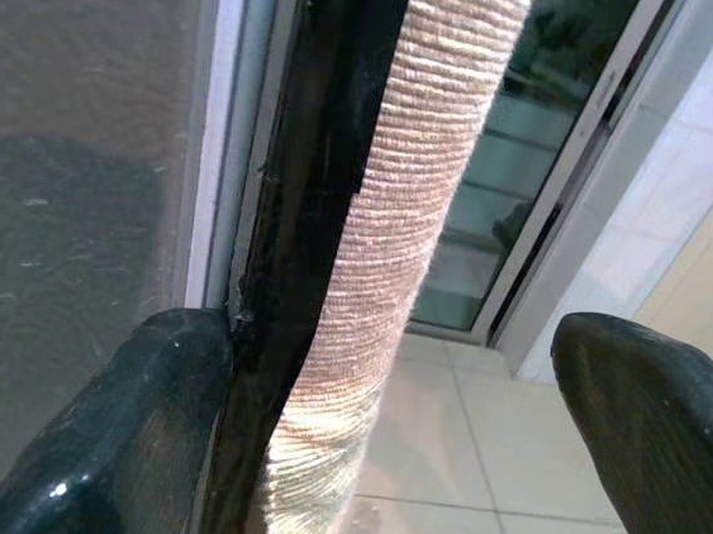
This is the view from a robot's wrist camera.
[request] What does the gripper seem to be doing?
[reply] Reaching around a long upright piece, perhaps to grip it
[request] Order the cloth near column 414, row 227 and the surface at column 664, row 74 by distance to the camera: which is closest?
[reply] Of the two, the cloth near column 414, row 227 and the surface at column 664, row 74, the one nearest the camera is the cloth near column 414, row 227.
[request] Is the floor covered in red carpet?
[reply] No, it has pale tiles.
[request] How far does the surface at column 704, row 357 lie from the point of view of this shot?
[reply] The depth of the surface at column 704, row 357 is 7 centimeters.
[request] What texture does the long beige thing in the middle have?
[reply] It has a ribbed texture, with many fine ridges running across it.
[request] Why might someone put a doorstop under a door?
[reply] To keep it from swinging shut
[request] depth of the surface at column 404, row 132
[reply] Seen from the camera, the surface at column 404, row 132 lies at a depth of 8 centimeters.
